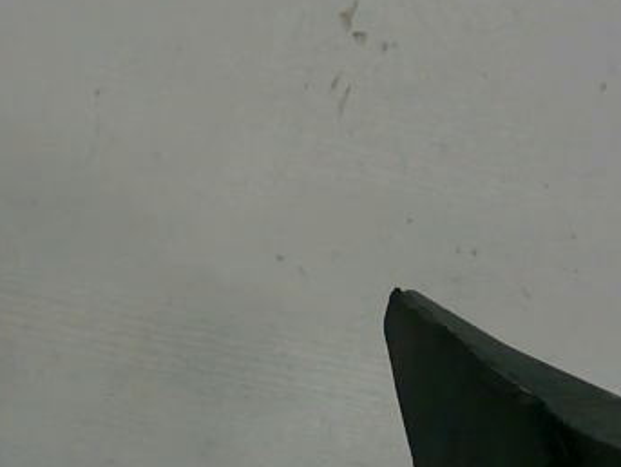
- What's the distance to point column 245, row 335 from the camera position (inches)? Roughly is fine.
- approximately 13 in
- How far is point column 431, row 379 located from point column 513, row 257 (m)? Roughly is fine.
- approximately 0.24 m
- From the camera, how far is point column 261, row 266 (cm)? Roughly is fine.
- approximately 33 cm
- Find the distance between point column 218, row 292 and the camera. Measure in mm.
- approximately 325 mm
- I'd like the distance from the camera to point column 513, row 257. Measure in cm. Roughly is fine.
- approximately 36 cm
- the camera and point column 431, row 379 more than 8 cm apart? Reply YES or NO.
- YES
